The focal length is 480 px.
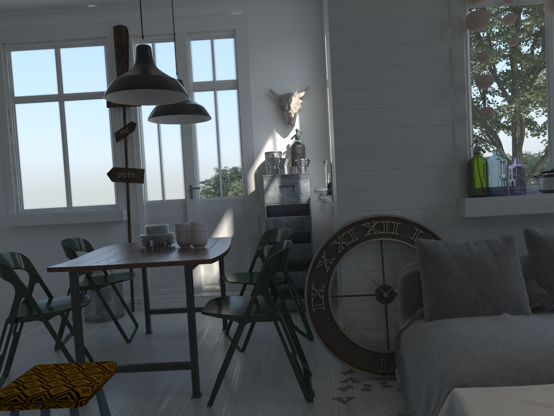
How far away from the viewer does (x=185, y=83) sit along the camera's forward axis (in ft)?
19.0

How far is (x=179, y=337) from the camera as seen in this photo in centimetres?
458

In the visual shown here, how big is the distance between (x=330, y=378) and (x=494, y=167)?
8.59m

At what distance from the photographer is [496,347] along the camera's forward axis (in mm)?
2340

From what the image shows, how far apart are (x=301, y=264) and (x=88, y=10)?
3969 mm

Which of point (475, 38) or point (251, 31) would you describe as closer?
point (475, 38)

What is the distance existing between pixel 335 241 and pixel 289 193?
1.84 meters

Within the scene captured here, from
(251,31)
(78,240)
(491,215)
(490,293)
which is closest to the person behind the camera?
(490,293)

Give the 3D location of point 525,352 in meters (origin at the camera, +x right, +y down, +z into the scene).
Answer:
(1.18, 0.65, 2.28)

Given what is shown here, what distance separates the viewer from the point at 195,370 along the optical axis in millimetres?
3194

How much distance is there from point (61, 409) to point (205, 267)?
9.71ft

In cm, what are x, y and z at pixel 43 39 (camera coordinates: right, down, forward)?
(-283, -215, 581)

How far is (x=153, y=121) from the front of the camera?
5055mm

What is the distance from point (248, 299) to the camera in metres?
3.50

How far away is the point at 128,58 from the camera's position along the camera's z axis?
576 centimetres

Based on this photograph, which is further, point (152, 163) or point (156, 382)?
point (152, 163)

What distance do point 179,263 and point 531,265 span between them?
2.25 meters

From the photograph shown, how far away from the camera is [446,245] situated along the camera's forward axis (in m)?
3.00

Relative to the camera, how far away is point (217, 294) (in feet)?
19.1

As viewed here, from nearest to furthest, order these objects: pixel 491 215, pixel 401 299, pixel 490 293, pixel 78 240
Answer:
pixel 490 293 < pixel 401 299 < pixel 491 215 < pixel 78 240

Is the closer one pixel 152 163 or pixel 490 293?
pixel 490 293

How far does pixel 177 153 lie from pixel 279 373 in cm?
332

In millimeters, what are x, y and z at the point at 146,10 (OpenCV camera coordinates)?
(-1573, -2479, 5776)
